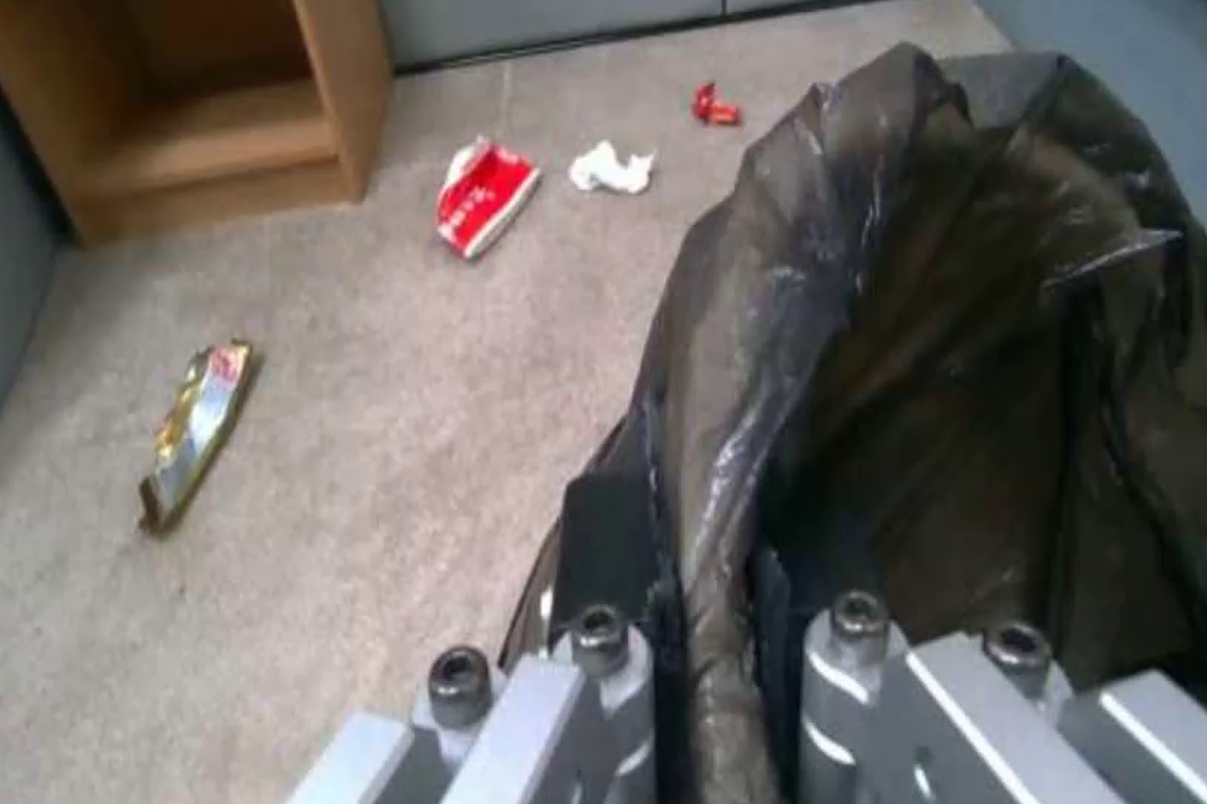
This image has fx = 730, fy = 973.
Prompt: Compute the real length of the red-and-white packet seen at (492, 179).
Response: About 14.6 centimeters.

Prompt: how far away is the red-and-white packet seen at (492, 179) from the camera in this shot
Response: About 95.7 centimeters.

